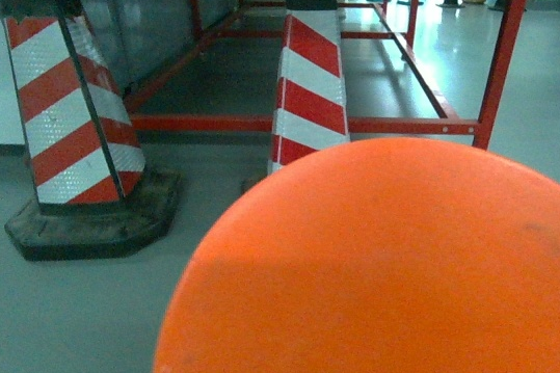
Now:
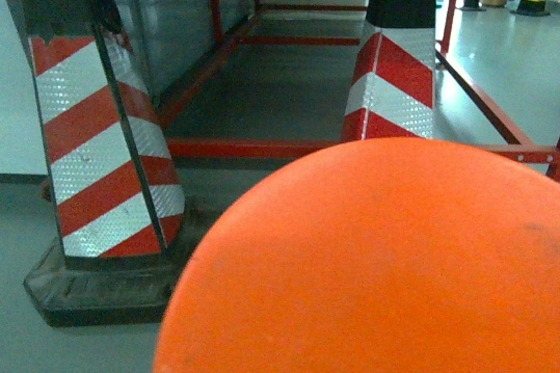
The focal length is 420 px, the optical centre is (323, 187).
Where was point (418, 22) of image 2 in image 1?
[320, 5]
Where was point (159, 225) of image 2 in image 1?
[117, 177]
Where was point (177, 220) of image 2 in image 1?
[135, 176]
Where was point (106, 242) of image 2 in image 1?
[73, 191]
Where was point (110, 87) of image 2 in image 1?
[72, 59]
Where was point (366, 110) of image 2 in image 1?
[284, 79]
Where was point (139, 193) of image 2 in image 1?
[99, 149]
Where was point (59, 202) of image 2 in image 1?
[33, 156]
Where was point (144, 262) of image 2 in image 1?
[106, 208]
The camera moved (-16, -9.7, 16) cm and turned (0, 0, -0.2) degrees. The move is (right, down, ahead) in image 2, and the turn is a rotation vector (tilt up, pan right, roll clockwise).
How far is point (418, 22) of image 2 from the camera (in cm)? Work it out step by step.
Same point in image 1: (320, 5)
Lens distortion: small
With the camera's turn undone = (320, 5) rotated by (0, 0, 0.2) degrees = (321, 5)
Disparity in x = 321 - 418 = -97 px
Pixels from centre = 321 - 323 = -2 px
Depth = (focal length * move right - pixels from centre * move ahead) / disparity = (420 * (-16) - (-2) * 16) / (-97) = (-6720 - (-32)) / (-97) = -6688 / (-97) = 68.9 cm
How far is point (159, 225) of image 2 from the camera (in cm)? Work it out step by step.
Same point in image 1: (117, 177)
Lens distortion: small
With the camera's turn undone = (117, 177) rotated by (0, 0, 0.2) degrees = (117, 176)
Disparity in y = 176 - 225 = -49 px
Pixels from centre = 176 - 187 = -11 px
Depth = (focal length * move down - pixels from centre * move ahead) / disparity = (420 * (-9.7) - (-11) * 16) / (-49) = (-4074 - (-176)) / (-49) = -3898 / (-49) = 79.6 cm
